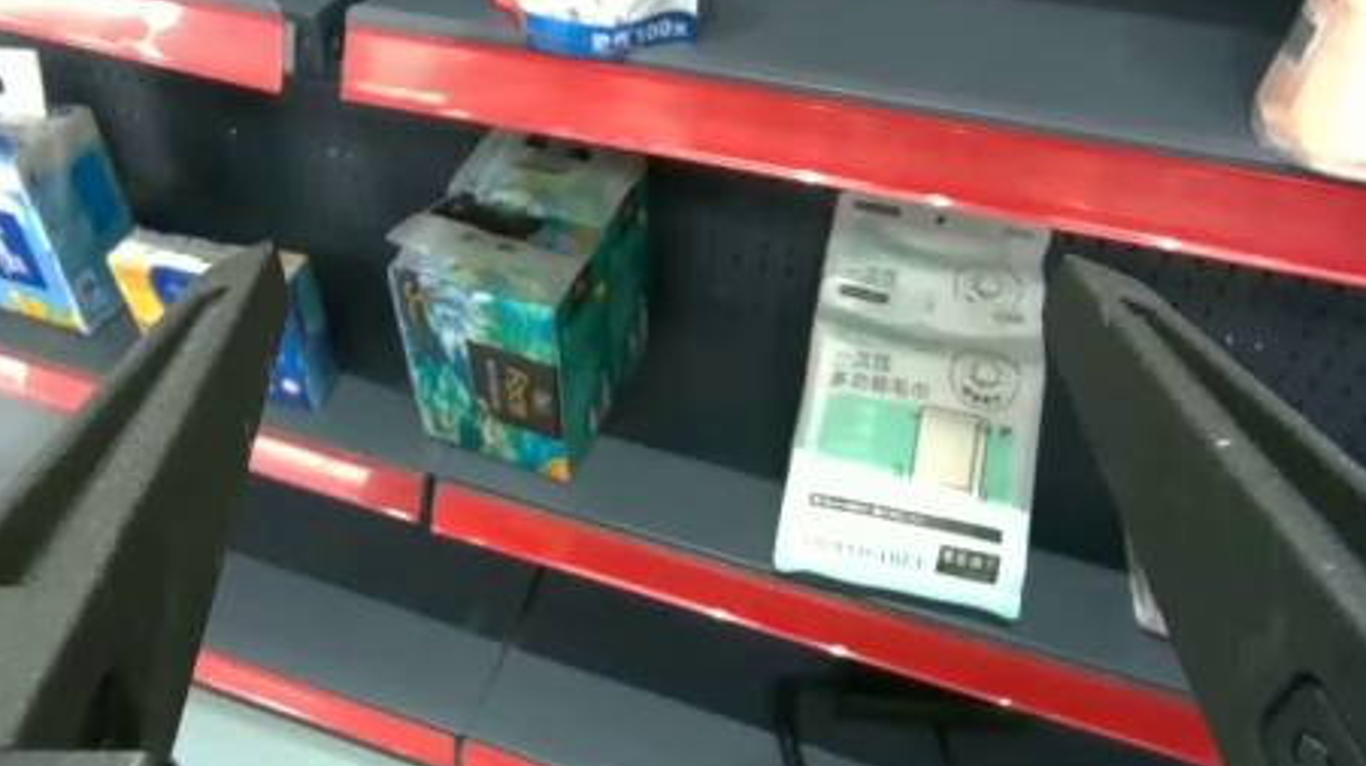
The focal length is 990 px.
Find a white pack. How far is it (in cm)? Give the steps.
Location: (913, 464)
Endpoints: (806, 383), (1036, 424)
Apparent size = sqrt((1036 - 806)^2 + (424 - 383)^2) = 234 px
Actual size: about 16.3 cm
Depth = focal length * actual size / apparent size = 990 * 16.3 / 234 = 69.0 cm
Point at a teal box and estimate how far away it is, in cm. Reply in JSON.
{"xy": [10, 174], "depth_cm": 76.7}
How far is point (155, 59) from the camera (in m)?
0.55
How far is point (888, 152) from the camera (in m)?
0.46
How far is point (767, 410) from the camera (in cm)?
81.7
